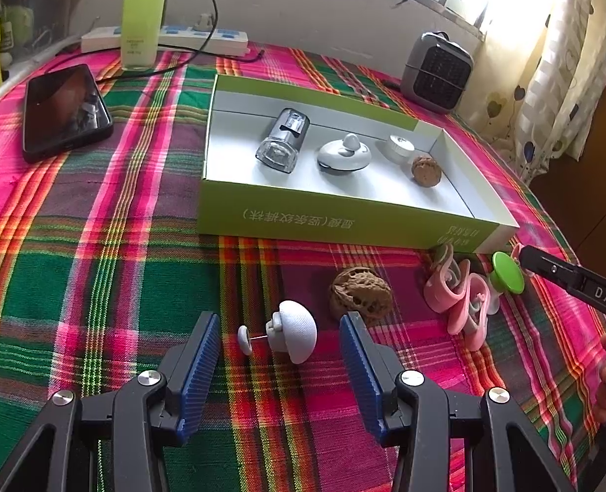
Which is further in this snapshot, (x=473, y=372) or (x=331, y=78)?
(x=331, y=78)

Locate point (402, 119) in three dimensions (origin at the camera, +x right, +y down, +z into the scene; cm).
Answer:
(10.1, -12.6, 27.5)

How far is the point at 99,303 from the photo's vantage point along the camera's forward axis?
111 millimetres

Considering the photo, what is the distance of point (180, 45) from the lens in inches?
12.89

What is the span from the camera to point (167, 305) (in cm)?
12.3

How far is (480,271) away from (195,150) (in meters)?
0.230

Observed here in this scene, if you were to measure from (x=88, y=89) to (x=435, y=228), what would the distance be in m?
0.304

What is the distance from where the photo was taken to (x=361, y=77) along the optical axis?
46.5cm

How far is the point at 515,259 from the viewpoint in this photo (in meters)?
0.203

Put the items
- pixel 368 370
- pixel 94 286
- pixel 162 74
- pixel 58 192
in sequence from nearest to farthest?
1. pixel 368 370
2. pixel 94 286
3. pixel 58 192
4. pixel 162 74

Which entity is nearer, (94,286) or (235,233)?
(94,286)

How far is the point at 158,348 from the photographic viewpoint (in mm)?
109

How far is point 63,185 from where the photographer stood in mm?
142

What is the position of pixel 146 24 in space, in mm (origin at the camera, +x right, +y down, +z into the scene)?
(-164, -241, 231)

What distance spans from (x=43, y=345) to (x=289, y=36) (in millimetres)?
651

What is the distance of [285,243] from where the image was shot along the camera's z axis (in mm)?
164

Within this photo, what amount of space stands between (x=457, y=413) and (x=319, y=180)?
0.570 ft

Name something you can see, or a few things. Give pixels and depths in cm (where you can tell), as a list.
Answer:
- green box [328,227]: 16.2 cm
- green bottle [143,8]: 21.4 cm
- walnut [360,295]: 12.9 cm
- phone [66,110]: 17.1 cm
- clear grinder [283,140]
- power strip [180,37]: 32.1 cm
